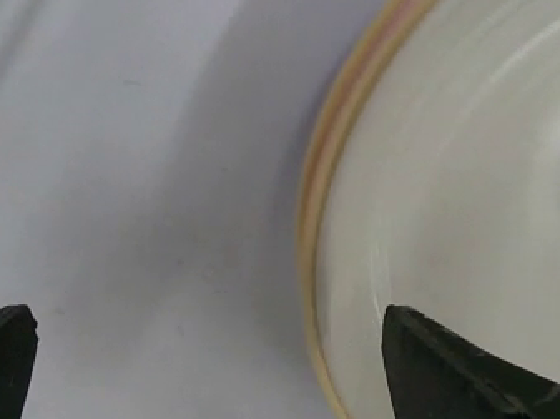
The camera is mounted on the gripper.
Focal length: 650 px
Let me know whether pixel (58, 205) is farther from the camera than 50 cm.
no
Estimate depth: pixel (211, 210). No need to be exact.
approx. 22 cm
Please report the distance between the lens and pixel (245, 233). No need to be exact.
approx. 22 cm
In this picture, how far from the camera is pixel (218, 167)? No need to be exact.
approx. 21 cm
